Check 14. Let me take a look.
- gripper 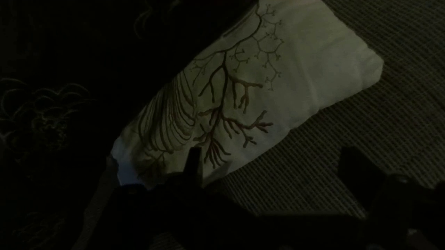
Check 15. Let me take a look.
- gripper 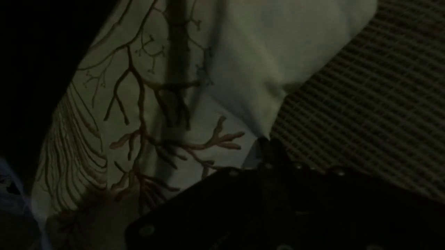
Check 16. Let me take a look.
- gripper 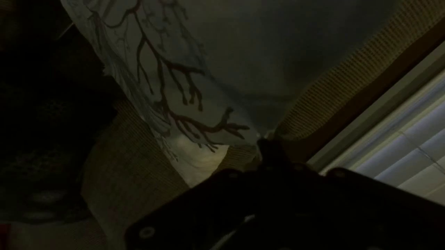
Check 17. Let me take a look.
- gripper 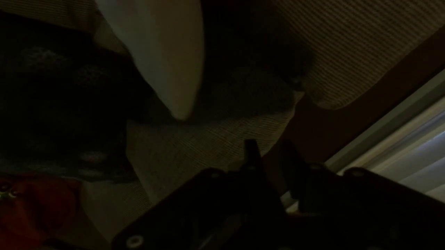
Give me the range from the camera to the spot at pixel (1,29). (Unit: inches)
16.0 inches
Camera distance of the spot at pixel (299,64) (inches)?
14.3 inches
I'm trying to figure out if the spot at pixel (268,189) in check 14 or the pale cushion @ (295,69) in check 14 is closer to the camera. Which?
The pale cushion @ (295,69) in check 14
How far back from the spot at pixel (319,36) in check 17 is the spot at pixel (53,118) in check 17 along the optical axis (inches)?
3.7 inches
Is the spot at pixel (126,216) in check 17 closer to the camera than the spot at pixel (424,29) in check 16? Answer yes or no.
No
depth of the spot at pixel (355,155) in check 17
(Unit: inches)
26.7 inches
